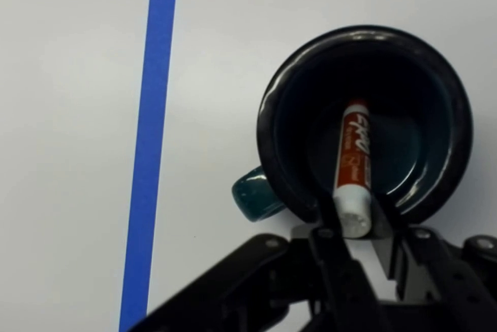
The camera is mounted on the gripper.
**Give your best guess for how wide the marker is. In cm, please.**
1.7 cm

**Which of the mug and the marker is at the front, depth-wise?**
the marker

